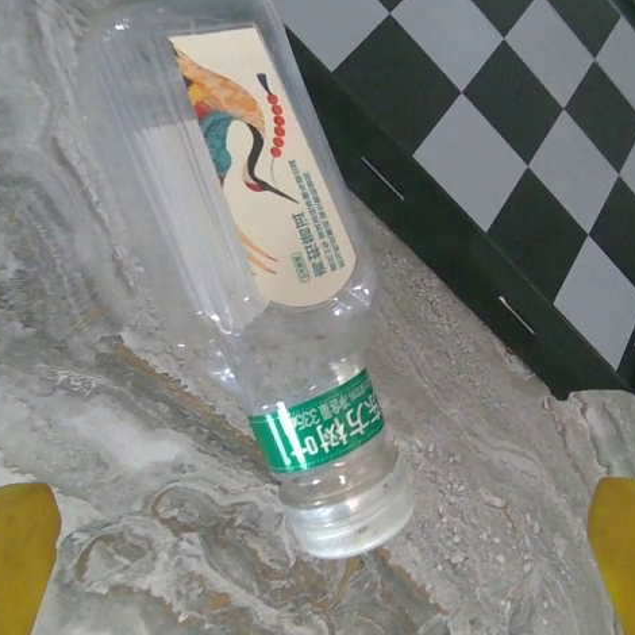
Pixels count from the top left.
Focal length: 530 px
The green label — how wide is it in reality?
1.8 centimetres
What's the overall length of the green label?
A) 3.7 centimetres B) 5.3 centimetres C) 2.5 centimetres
A
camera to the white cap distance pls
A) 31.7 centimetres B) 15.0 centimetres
B
